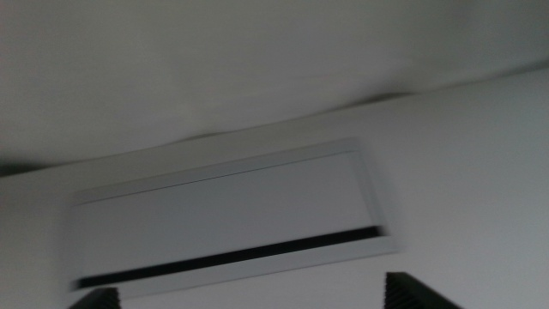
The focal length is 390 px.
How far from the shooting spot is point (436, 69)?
16.54 inches

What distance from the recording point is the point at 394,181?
39.6 cm

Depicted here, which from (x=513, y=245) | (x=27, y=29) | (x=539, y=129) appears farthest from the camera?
(x=539, y=129)

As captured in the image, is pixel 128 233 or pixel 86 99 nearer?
pixel 86 99

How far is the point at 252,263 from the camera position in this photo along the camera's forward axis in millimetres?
382

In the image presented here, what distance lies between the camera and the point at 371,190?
1.297 ft

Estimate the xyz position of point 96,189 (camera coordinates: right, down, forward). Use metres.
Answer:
(-0.203, 0.039, 0.446)

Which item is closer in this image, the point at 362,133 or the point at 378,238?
the point at 378,238

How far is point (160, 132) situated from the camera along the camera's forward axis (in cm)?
44.7

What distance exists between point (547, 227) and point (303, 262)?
221 mm

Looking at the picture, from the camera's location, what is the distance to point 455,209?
0.372m

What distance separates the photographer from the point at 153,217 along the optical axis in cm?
42.2

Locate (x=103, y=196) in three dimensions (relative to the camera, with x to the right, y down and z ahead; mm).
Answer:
(-192, 47, 440)

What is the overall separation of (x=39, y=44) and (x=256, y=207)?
0.239 metres

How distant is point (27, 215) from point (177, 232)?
0.185m

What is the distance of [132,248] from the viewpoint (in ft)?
1.350

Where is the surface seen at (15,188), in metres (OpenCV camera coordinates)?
(-0.310, 0.040, 0.467)

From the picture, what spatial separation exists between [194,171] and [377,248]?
212 mm

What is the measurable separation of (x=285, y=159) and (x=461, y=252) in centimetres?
19.2

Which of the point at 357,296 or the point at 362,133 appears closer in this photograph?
the point at 357,296

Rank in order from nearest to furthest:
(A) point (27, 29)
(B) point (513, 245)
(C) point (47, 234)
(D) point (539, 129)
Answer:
(A) point (27, 29), (B) point (513, 245), (D) point (539, 129), (C) point (47, 234)

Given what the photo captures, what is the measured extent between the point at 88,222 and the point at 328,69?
1.012 ft

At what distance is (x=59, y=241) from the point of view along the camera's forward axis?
0.430m
